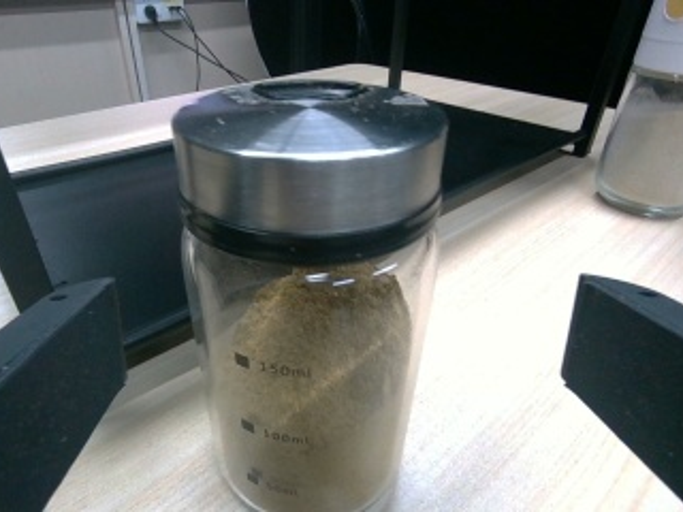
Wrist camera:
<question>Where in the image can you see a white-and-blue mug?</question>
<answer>I don't see the white-and-blue mug anywhere in the frame.</answer>
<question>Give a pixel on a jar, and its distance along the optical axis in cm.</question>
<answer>x=312, y=289, 8.6 cm</answer>
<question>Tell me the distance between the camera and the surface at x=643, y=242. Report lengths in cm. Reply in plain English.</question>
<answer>I'd say 25.4 cm.</answer>
